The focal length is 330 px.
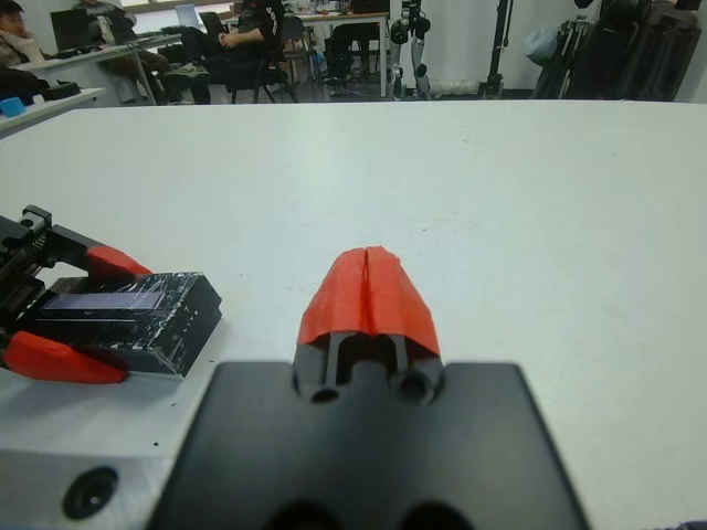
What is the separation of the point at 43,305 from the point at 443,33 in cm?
323.1

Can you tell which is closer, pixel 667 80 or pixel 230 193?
pixel 230 193

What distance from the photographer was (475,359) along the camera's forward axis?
177 mm

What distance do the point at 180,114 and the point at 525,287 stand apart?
2.275 feet

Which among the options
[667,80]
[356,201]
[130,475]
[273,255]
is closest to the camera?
[130,475]

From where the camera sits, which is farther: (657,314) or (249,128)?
(249,128)

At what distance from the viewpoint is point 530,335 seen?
187 millimetres

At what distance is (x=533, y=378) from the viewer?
16.7 centimetres

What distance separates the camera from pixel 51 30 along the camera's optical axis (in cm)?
171.1

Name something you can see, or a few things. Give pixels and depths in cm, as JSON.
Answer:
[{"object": "box", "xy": [133, 316], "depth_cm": 17.4}]

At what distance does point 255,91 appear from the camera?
2387 millimetres

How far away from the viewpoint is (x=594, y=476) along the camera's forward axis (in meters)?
0.13

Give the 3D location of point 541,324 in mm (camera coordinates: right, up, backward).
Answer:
(104, -22, -193)

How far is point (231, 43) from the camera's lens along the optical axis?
2248mm

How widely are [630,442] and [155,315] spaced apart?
9.15 inches

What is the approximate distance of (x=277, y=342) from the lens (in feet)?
0.63

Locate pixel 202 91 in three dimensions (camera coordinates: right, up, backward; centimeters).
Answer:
(-114.6, 138.3, -232.6)

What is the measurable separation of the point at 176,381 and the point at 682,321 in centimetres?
28.7
